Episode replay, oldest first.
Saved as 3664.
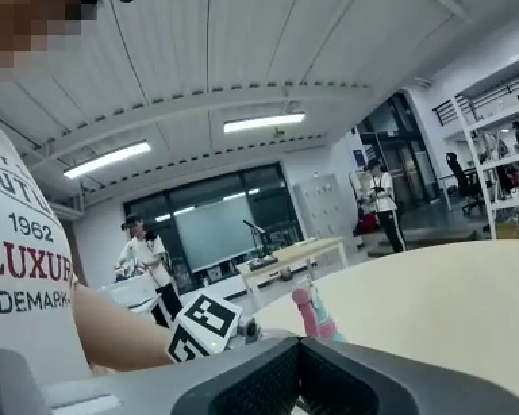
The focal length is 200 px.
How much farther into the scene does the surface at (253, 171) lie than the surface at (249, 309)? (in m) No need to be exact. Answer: 1.6
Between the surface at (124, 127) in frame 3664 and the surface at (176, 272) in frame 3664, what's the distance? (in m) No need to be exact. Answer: 2.9
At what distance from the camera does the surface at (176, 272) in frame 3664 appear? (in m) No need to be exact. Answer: 4.1
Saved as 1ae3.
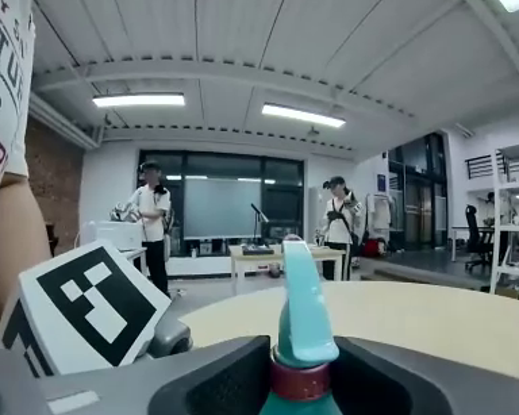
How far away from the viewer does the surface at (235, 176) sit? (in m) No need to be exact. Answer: 4.5
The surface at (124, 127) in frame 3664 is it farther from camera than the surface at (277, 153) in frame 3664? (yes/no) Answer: no
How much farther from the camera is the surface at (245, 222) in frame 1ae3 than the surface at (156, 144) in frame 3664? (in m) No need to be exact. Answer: 1.2
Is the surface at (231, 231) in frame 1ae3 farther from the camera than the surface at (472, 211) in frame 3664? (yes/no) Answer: yes
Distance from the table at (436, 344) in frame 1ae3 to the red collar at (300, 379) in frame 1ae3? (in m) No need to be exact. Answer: 0.4
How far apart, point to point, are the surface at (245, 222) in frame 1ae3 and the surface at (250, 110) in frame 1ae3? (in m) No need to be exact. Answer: 2.2
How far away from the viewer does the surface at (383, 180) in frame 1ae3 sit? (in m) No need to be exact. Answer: 4.9
